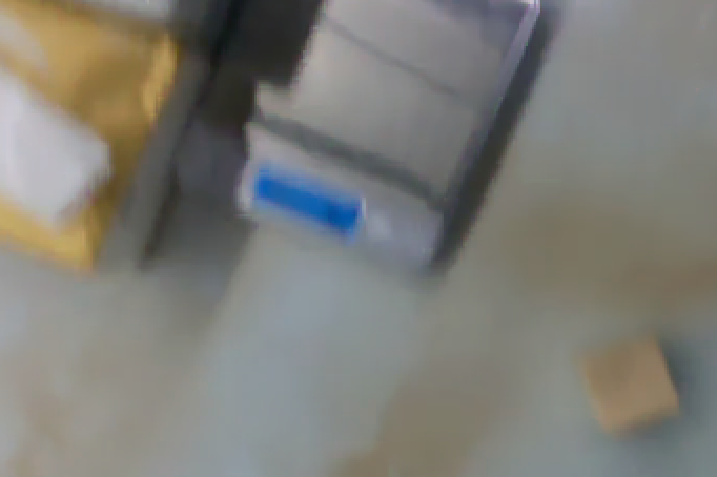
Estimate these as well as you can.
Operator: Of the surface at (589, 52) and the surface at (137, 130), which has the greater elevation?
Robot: It's the surface at (137, 130).
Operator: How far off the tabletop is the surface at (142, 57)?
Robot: It's 5.3 centimetres up.
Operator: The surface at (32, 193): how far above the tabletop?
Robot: Its height is 6.3 centimetres.
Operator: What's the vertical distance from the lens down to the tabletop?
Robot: It's 37.4 centimetres up.
